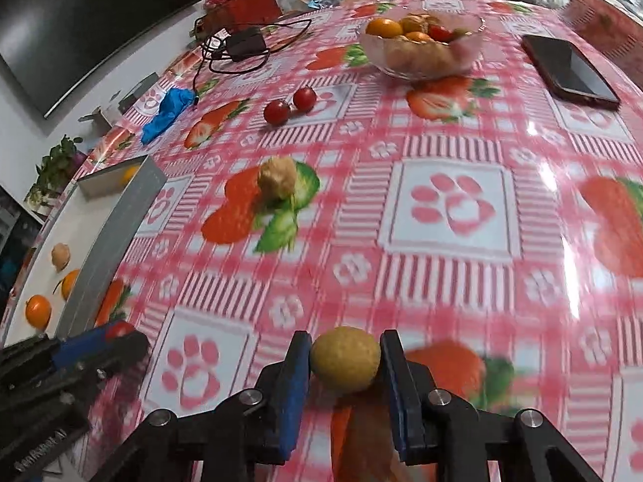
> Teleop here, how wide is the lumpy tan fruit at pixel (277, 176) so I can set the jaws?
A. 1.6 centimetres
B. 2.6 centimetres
B
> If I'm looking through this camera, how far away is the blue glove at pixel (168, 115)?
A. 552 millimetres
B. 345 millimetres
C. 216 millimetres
B
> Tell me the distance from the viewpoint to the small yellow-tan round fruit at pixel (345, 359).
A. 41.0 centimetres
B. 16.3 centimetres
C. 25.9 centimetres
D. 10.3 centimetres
D
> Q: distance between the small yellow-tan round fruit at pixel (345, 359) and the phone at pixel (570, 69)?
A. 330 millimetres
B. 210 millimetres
A
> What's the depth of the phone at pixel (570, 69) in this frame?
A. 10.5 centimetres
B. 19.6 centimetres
B
